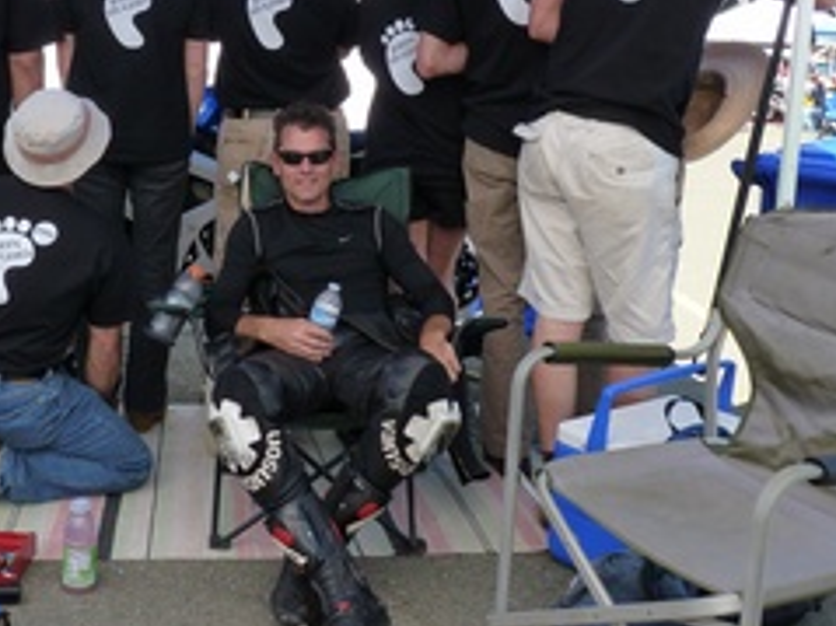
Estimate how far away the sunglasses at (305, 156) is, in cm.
274.0
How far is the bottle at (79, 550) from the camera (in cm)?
226.8
